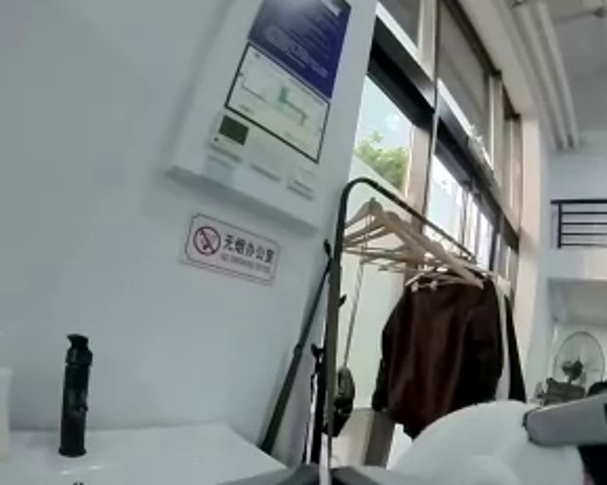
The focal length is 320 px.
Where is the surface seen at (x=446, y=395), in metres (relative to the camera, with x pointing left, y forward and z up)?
(-0.581, 1.095, -0.605)

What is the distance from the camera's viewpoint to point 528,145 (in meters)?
4.324

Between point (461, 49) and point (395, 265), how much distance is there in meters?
3.283

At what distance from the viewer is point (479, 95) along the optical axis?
362.2 cm

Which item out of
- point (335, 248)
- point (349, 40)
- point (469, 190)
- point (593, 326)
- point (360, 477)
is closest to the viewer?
point (360, 477)

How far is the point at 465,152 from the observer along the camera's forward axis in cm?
240.7

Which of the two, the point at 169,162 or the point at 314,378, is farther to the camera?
the point at 314,378

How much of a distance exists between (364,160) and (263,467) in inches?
61.86

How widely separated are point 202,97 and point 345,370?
2.704ft

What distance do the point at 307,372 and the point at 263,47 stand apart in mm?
893

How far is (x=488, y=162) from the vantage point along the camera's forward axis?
2.818 metres

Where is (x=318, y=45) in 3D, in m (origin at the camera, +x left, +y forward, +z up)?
(-0.038, 0.958, 0.624)

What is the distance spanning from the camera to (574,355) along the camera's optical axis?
8.783 ft

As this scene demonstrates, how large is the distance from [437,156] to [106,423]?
2484mm

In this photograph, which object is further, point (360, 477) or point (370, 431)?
point (370, 431)

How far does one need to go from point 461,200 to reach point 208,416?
102.22 inches

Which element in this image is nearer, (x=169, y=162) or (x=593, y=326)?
(x=169, y=162)

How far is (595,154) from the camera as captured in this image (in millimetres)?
4431

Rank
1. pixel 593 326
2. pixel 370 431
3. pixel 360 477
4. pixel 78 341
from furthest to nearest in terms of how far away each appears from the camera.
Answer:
pixel 593 326 → pixel 370 431 → pixel 78 341 → pixel 360 477

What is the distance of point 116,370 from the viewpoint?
55.3 centimetres

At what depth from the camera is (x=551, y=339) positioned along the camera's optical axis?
14.202 feet

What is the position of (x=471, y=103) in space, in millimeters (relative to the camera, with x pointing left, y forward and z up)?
(-1871, 3345, 1666)

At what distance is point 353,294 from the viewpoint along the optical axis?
1.390 metres
